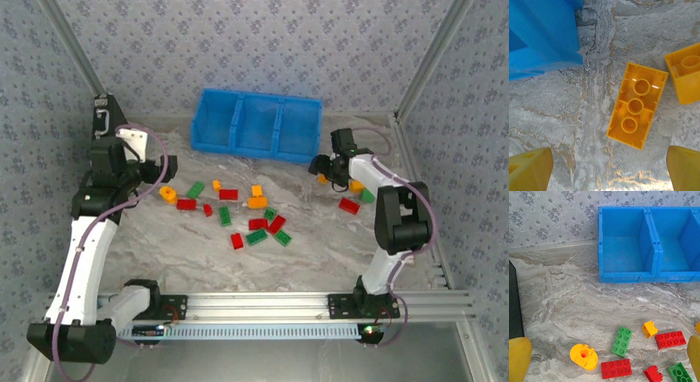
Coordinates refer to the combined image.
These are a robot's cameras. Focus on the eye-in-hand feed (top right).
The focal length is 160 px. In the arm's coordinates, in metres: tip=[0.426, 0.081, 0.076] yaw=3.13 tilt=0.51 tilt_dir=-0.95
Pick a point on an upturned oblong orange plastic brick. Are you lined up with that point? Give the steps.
Upturned oblong orange plastic brick: pixel (636, 105)
Spot straight below the gripper: (623, 137)
Offset right in the picture ≈ 0.011 m
Offset up in the picture ≈ 0.025 m
Picture right, in the arm's axes = (cos(yaw), sin(yaw)) = (cos(3.13), sin(3.13)) = (-1.000, 0.012)
Picture up, in the arm's axes = (-sin(yaw), cos(yaw)) = (-0.012, -1.000)
Move = offset right * picture right + offset up * picture up = 0.011 * (-1.000, 0.012) + 0.025 * (-0.012, -1.000) = (-0.011, -0.025) m
Goal = tip + move = (0.426, 0.081) + (-0.011, -0.025) = (0.415, 0.056) m
Distance to move = sqrt((-0.011)^2 + (-0.025)^2) = 0.027 m
Lined up (within 0.02 m)? 0.027 >= 0.02, so no
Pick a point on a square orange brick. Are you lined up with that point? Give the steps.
Square orange brick: pixel (695, 71)
Spot straight below the gripper: (623, 137)
Offset right in the picture ≈ 0.053 m
Offset up in the picture ≈ 0.051 m
Picture right, in the arm's axes = (cos(yaw), sin(yaw)) = (cos(3.13), sin(3.13)) = (-1.000, 0.012)
Picture up, in the arm's axes = (-sin(yaw), cos(yaw)) = (-0.012, -1.000)
Move = offset right * picture right + offset up * picture up = 0.053 * (-1.000, 0.012) + 0.051 * (-0.012, -1.000) = (-0.054, -0.050) m
Goal = tip + move = (0.426, 0.081) + (-0.054, -0.050) = (0.372, 0.031) m
Distance to move = sqrt((-0.054)^2 + (-0.050)^2) = 0.074 m
Lined up (within 0.02 m)? 0.074 >= 0.02, so no
